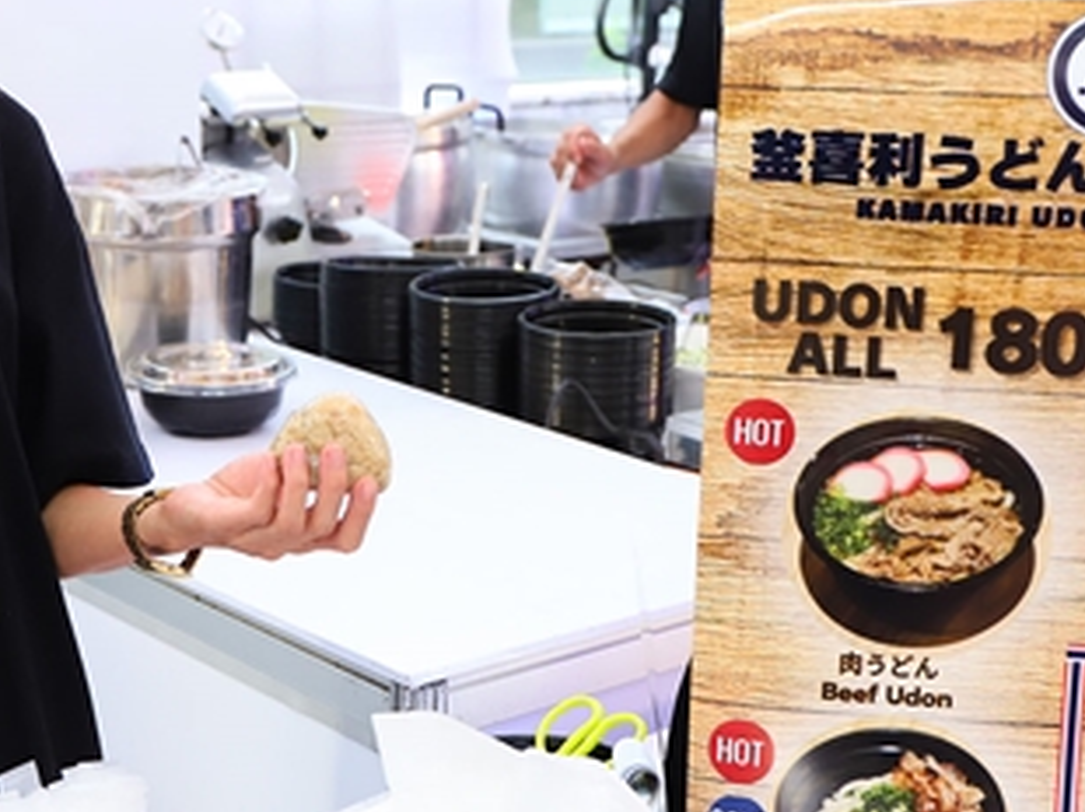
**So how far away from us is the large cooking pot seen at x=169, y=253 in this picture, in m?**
Approximately 3.704 m.

